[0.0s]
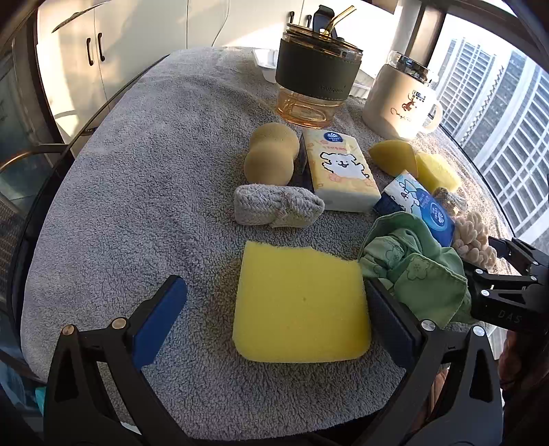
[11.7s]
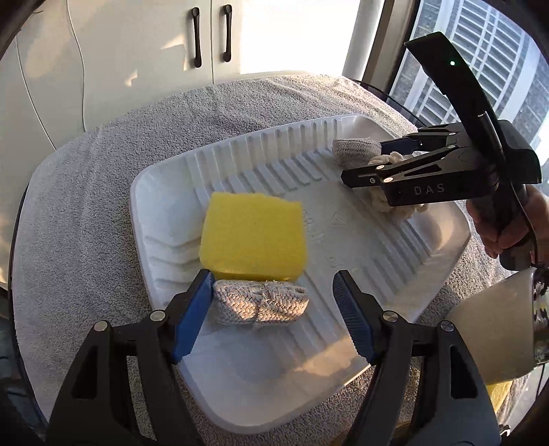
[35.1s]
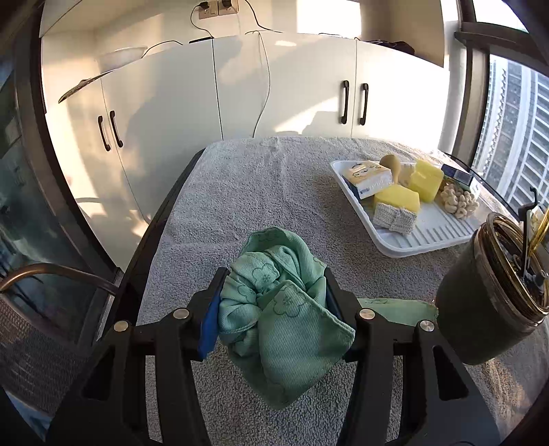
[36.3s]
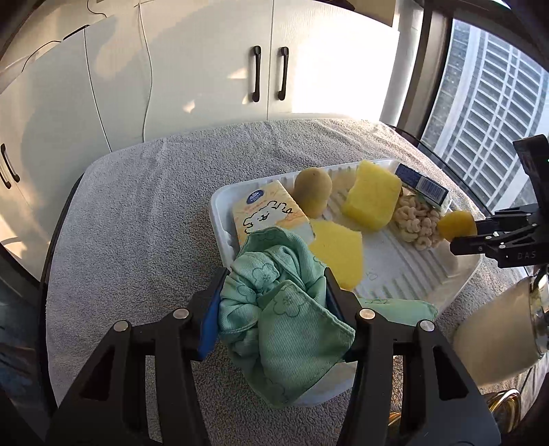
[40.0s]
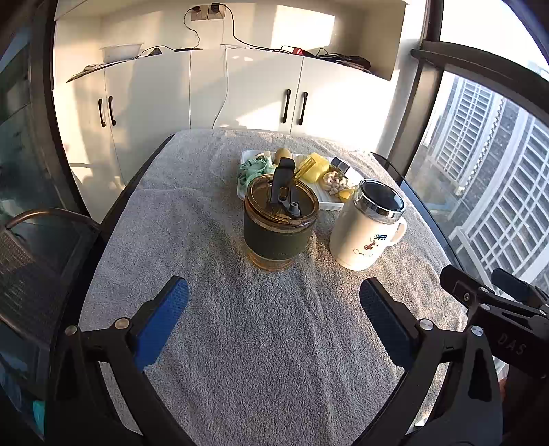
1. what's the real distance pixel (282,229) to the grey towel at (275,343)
~135 millimeters
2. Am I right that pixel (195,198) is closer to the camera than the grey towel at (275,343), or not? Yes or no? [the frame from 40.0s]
no
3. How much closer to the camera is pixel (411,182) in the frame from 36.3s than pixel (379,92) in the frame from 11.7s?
186 millimeters
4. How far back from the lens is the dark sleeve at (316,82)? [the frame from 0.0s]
~169 millimeters
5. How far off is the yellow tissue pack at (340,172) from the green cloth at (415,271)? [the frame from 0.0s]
~85 millimeters
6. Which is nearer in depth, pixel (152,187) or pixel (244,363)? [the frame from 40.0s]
pixel (244,363)
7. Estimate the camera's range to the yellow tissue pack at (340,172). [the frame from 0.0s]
~143 millimeters
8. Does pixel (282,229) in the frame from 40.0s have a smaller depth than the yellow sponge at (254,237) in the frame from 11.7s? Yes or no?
no
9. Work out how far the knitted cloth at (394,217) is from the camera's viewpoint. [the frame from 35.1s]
~218 millimeters
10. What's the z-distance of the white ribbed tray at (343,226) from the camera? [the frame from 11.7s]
~169 millimeters
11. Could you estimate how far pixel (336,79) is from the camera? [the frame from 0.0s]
~164 millimeters
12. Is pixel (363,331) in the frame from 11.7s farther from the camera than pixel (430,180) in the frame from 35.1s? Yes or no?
no
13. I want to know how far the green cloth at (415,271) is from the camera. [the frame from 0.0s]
~92 millimeters
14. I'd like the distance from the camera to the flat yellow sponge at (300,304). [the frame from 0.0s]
~91 millimeters
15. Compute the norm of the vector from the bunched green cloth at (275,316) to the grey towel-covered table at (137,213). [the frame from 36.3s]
~213 millimeters
